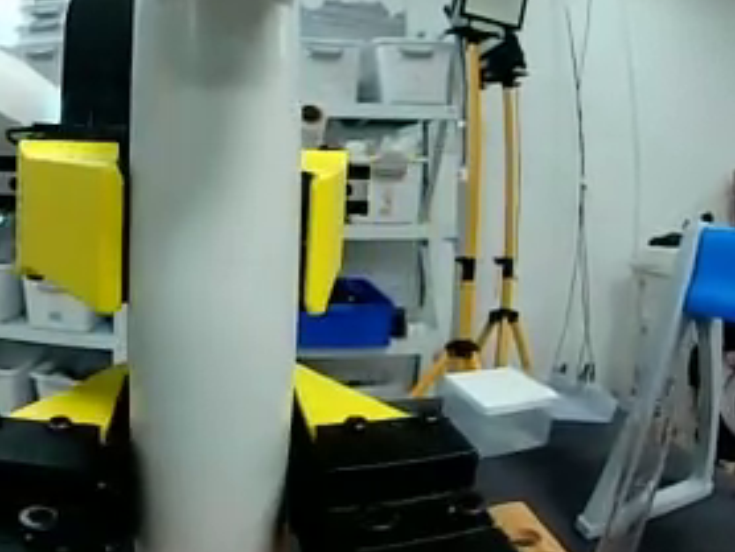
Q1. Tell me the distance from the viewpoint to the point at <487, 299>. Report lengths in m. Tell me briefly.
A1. The depth is 2.56 meters.

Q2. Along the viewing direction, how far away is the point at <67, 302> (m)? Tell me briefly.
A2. The depth is 1.75 meters.

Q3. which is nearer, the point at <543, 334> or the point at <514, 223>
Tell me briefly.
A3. The point at <514, 223> sits closer.

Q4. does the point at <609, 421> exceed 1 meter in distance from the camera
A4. No

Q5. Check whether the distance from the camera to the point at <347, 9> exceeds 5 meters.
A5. No

